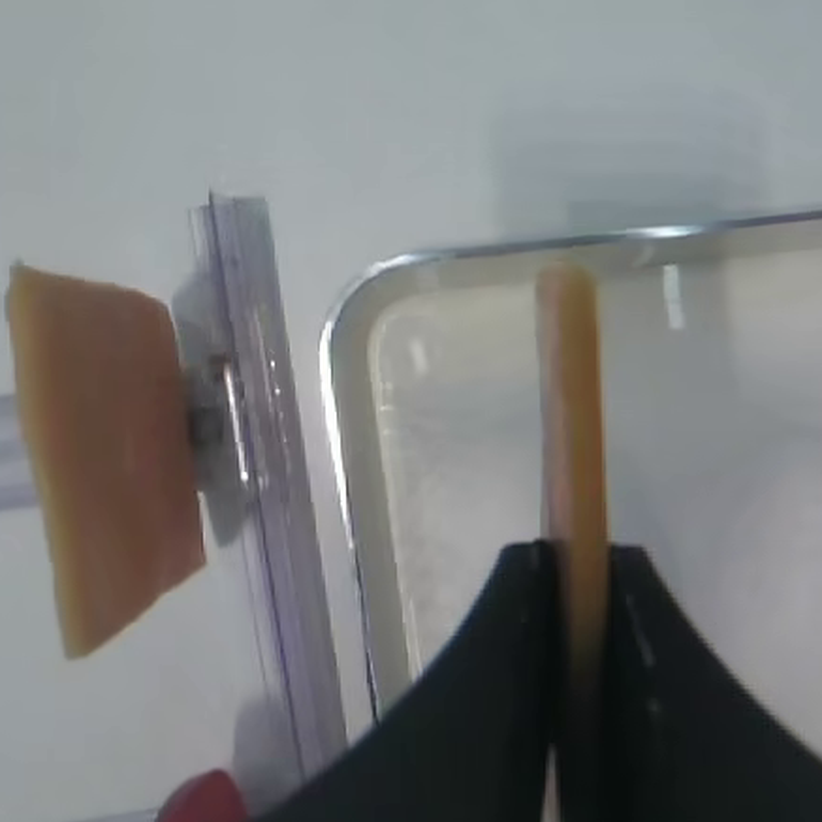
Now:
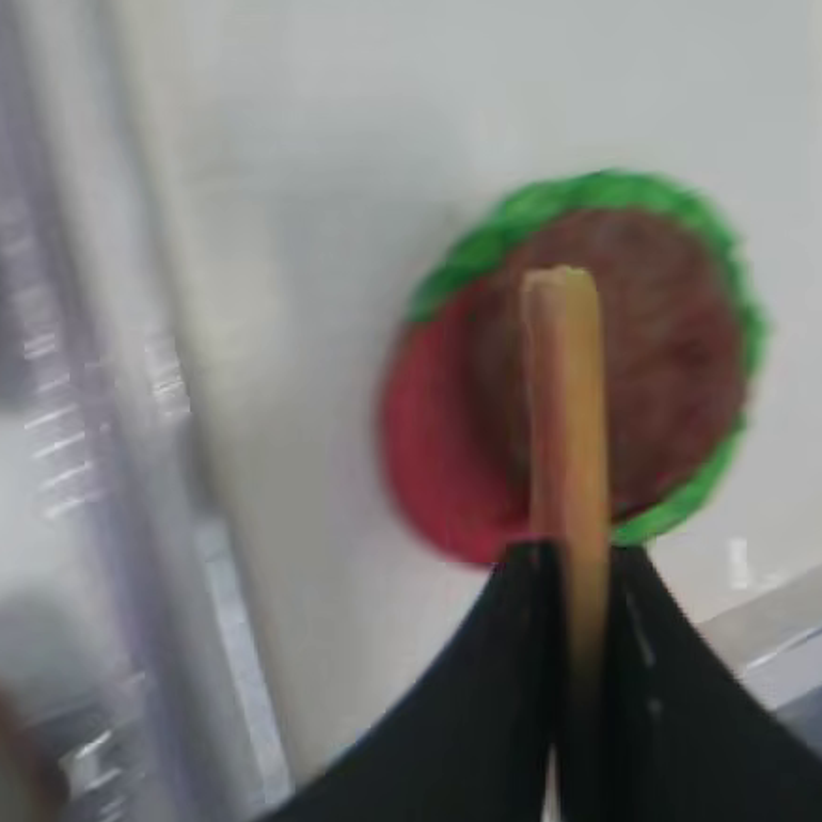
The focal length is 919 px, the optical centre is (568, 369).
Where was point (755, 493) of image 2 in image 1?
out of view
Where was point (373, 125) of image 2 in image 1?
hidden
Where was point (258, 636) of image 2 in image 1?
out of view
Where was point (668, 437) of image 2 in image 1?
out of view
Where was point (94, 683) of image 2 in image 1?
out of view
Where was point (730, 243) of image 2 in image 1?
out of view
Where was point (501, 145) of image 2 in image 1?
hidden
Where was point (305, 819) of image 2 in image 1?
on the gripper
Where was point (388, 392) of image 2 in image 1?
out of view
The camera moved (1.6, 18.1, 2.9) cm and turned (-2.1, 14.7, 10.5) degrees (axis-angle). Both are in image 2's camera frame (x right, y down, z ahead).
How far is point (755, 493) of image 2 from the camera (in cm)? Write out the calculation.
Match in image 1: out of view, so can't triangulate
Depth by eye ≈ 33.2 cm
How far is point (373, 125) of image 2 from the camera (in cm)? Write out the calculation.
Match in image 1: hidden, so can't triangulate
Depth by eye ≈ 27.7 cm
